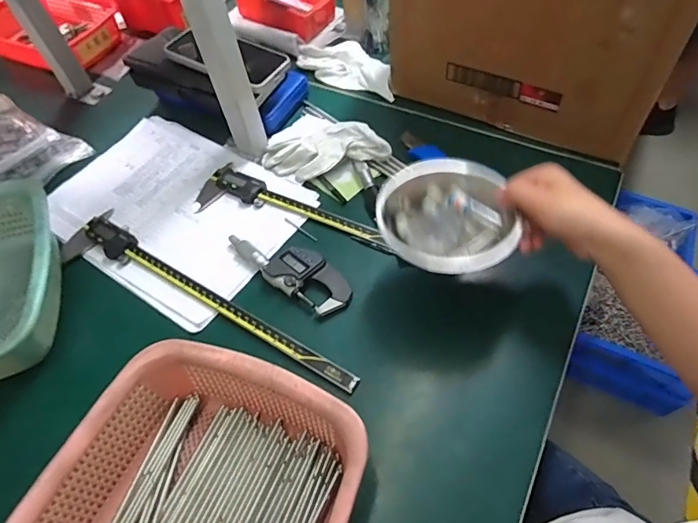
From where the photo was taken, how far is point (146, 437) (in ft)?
1.378

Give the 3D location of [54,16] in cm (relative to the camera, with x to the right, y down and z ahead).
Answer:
(-47.3, -39.6, 79.5)

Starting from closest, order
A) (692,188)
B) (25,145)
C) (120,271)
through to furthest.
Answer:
(120,271) → (25,145) → (692,188)

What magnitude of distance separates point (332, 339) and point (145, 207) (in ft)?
0.967

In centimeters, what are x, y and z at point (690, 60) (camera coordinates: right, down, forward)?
(101.0, -59.5, 131.2)

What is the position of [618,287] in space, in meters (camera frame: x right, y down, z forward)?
(0.227, 0.022, 0.373)

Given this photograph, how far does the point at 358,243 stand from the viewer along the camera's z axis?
1.714ft

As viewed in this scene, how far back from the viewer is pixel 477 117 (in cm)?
61.3

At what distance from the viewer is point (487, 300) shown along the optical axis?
18.04 inches

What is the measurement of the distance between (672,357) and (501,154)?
1.096 feet

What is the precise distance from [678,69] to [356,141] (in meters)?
1.309

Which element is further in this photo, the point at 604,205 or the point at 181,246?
the point at 181,246

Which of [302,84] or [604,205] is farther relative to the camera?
[302,84]

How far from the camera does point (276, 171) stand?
0.596 metres

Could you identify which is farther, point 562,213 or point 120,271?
point 120,271

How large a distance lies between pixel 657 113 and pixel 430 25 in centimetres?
123.6

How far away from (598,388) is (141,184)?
110.1 cm

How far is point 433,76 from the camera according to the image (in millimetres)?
607

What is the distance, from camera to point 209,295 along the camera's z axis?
507 millimetres

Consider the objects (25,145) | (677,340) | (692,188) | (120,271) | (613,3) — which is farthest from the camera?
(692,188)

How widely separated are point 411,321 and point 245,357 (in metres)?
0.174

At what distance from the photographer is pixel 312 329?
1.593 ft

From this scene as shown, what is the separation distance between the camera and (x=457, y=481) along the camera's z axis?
0.427 m
